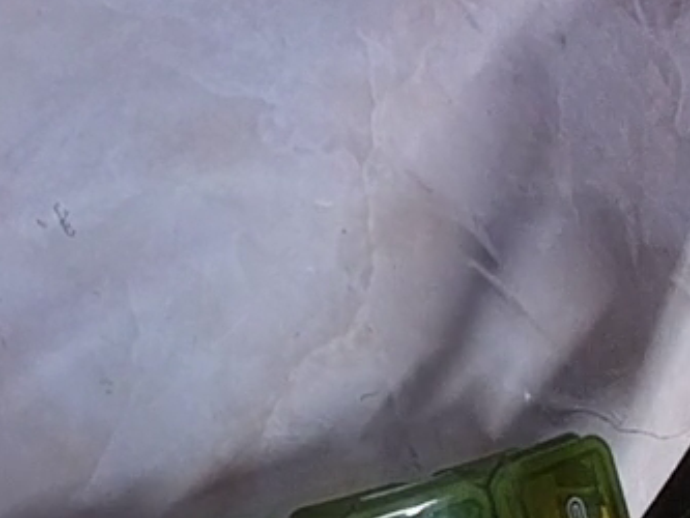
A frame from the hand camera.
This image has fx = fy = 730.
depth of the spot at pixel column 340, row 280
Around 13.3 cm
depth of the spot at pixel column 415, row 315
Around 14.1 cm
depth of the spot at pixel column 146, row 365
Around 11.1 cm
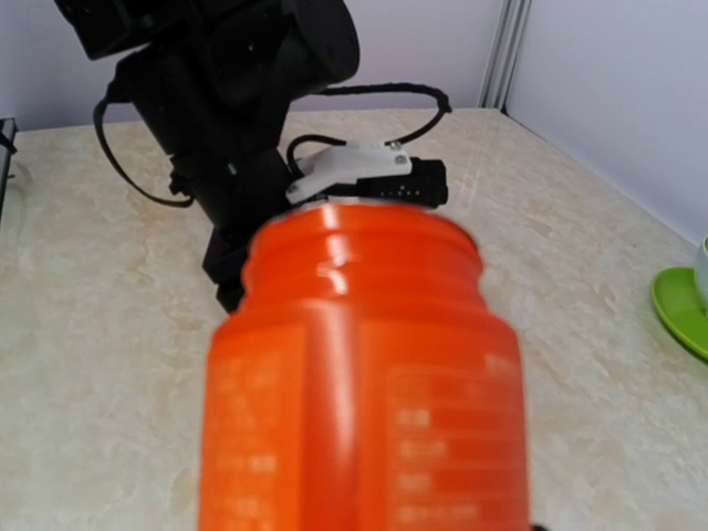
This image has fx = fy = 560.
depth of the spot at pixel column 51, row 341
Around 35.2 cm
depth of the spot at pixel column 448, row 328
Around 7.0 cm
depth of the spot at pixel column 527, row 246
Around 54.0 cm
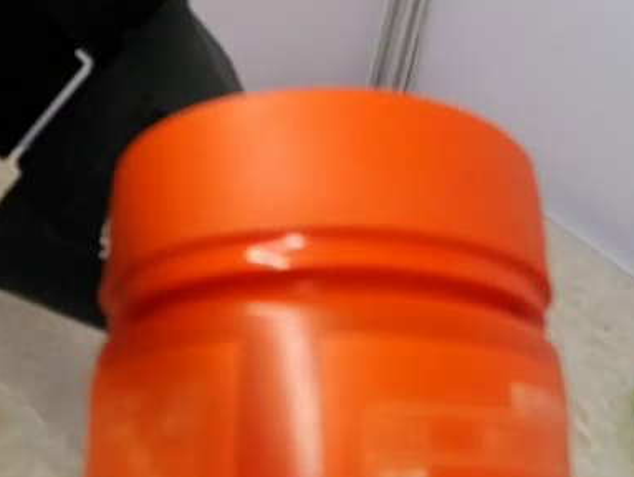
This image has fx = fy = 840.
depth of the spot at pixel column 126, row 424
Around 7.4 cm
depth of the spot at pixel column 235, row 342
Around 7.0 cm
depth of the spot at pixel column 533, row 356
Around 7.5 cm
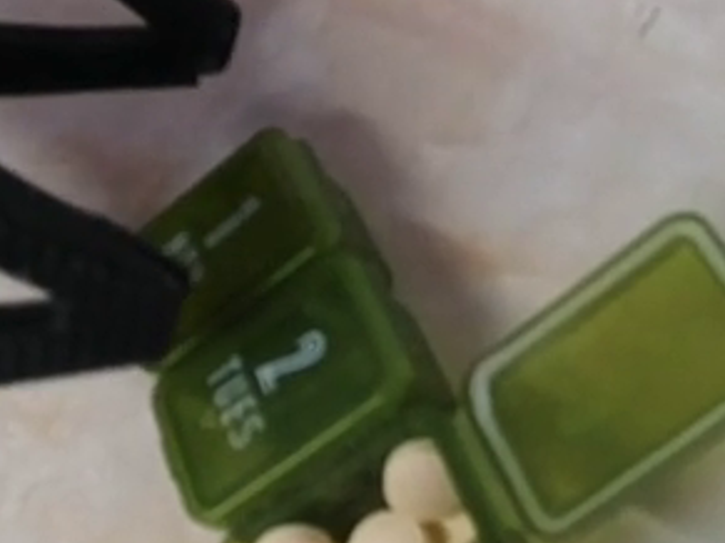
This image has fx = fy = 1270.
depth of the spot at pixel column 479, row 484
Around 16.4 cm
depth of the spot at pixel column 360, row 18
Around 24.3 cm
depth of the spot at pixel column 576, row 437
Around 16.0 cm
